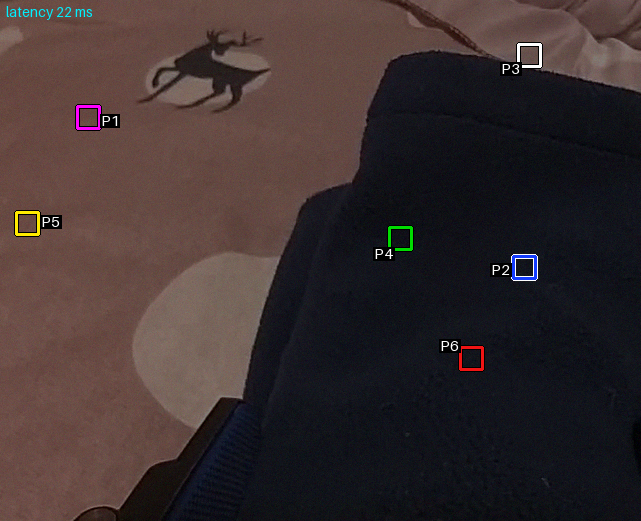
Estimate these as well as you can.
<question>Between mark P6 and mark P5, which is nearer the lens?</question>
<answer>mark P6</answer>
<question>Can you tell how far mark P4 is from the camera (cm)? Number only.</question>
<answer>12.3</answer>
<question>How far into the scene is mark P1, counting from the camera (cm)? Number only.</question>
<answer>24.9</answer>
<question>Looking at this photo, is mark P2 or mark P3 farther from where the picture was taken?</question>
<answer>mark P3</answer>
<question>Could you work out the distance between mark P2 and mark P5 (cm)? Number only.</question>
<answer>17.2</answer>
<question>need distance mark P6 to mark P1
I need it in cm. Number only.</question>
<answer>22.0</answer>
